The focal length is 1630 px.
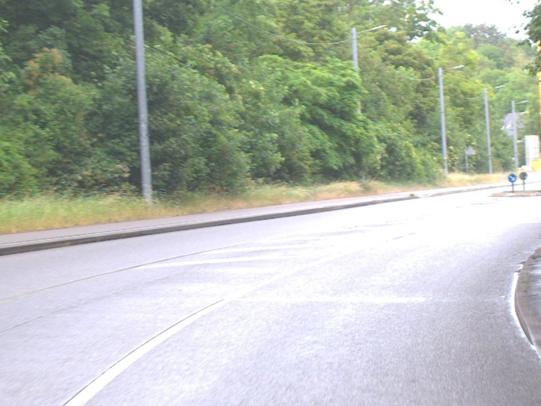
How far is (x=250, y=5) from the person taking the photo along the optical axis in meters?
69.9

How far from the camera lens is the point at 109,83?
49588 millimetres

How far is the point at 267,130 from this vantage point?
67.4m

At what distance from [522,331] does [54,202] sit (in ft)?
86.5

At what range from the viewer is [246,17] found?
69.4 metres

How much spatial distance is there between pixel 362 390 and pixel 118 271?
1254cm

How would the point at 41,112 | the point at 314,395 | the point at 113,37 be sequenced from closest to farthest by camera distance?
the point at 314,395 → the point at 41,112 → the point at 113,37

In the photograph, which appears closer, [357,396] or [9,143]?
[357,396]

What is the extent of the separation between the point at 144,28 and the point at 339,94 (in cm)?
2225

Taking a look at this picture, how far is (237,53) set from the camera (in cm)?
6748

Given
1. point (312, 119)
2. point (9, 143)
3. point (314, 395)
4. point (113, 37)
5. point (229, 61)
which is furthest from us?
point (312, 119)

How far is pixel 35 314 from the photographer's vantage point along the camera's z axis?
17.2m

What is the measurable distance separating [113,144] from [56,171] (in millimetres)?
4321

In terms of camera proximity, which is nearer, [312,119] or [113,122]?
[113,122]

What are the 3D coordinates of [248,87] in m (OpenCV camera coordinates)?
(-0.89, -4.61, 65.44)

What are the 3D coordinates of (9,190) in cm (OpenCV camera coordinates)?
(-701, -33, 4377)

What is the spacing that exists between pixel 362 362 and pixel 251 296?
6.30 meters

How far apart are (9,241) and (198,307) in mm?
14235

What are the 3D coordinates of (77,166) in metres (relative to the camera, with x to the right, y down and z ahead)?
(-5.72, -1.08, 48.26)

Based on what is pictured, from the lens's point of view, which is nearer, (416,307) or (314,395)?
(314,395)

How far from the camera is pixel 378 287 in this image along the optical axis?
71.4 ft

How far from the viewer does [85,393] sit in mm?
11381

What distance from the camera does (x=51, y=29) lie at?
50.5 m
